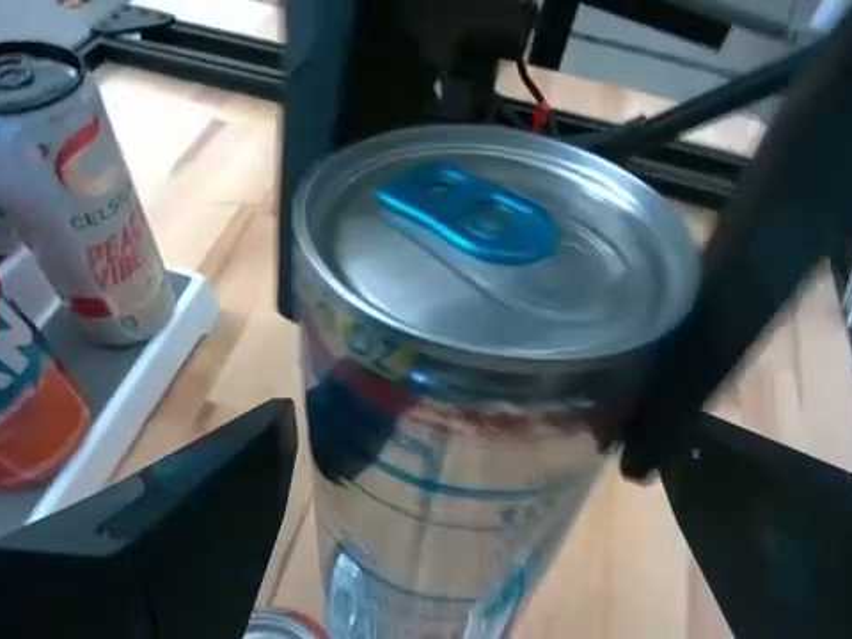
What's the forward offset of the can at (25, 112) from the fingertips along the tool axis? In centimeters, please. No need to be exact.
14 centimeters from the fingertips.
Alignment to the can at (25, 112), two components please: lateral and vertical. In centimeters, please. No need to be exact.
You'd go 16 centimeters left and 6 centimeters up.
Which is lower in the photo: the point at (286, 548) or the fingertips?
The point at (286, 548) is lower in the photo.
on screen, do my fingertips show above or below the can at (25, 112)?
The fingertips appear below the can at (25, 112) in the image.
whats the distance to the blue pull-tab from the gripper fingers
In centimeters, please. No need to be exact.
The fingertips are 5 centimeters from the blue pull-tab.
